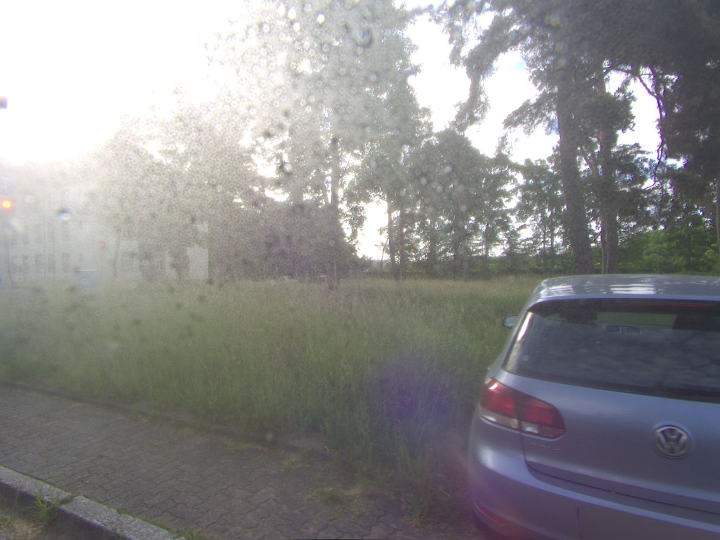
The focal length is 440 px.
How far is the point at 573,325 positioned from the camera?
225 cm

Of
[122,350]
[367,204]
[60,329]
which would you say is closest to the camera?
[122,350]

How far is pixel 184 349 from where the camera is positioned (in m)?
5.05

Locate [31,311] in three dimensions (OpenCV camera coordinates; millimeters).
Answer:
(-5707, 688, 7338)

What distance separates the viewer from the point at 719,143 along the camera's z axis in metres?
6.55

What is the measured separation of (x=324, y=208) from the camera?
69.3 feet

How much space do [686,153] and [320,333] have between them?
233 inches

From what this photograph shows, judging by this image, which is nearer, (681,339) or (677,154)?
(681,339)

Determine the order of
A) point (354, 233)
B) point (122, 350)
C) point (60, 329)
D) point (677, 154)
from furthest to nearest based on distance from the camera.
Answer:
point (354, 233)
point (677, 154)
point (60, 329)
point (122, 350)

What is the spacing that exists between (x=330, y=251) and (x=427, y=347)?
16533 millimetres

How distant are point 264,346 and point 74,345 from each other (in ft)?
10.9

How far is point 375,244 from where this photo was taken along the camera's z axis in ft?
170

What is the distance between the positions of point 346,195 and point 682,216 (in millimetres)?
15603

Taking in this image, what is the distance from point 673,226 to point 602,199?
3939mm

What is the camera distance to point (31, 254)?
173 ft

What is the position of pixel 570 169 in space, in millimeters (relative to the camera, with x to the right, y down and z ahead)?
(5256, -2409, 11439)

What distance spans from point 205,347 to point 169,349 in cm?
59

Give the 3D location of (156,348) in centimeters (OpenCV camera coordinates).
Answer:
(-238, 88, 503)

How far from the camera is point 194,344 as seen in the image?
4.95 metres

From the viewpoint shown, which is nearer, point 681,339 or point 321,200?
point 681,339

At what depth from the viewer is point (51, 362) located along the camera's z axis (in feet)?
18.6

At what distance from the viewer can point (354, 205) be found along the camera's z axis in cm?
2289

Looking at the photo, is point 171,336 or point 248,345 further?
point 171,336
